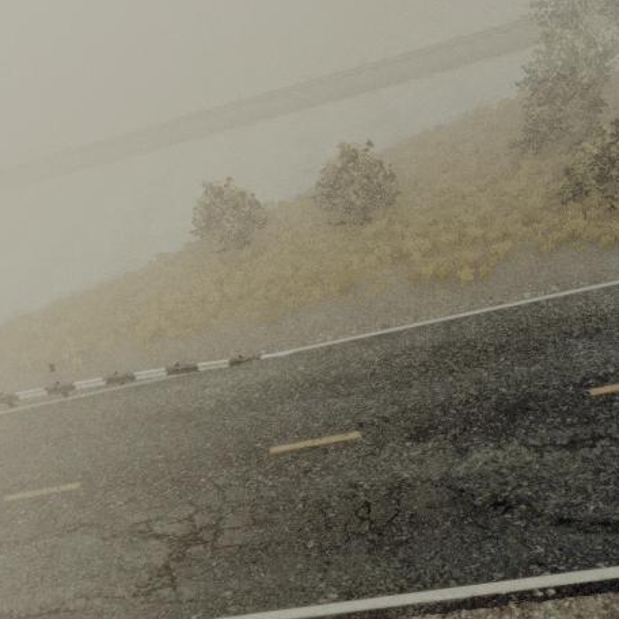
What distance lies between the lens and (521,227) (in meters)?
15.9

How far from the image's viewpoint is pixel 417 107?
30349 mm

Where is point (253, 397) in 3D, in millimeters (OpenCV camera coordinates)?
(-1604, 2494, 11937)

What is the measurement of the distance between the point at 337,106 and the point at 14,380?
29617 mm

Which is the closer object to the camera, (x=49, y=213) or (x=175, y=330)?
(x=175, y=330)

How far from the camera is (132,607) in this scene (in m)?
7.97

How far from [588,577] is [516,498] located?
1613 millimetres

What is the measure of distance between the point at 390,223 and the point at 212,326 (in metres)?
8.75

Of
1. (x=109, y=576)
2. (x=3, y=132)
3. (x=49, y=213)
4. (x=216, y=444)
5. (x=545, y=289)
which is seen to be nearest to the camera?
(x=109, y=576)

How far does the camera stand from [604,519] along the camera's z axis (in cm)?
793

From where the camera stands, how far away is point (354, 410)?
1086 centimetres

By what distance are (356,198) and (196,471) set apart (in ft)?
38.4

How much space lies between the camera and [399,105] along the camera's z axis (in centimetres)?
3169

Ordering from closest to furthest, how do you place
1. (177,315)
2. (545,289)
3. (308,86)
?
(545,289) < (177,315) < (308,86)

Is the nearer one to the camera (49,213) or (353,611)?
(353,611)

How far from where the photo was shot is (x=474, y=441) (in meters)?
9.57

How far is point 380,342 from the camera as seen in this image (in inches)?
504

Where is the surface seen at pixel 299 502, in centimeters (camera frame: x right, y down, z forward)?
(-23, 426, 911)

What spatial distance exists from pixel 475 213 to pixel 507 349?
7459mm

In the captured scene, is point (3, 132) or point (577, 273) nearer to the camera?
point (577, 273)
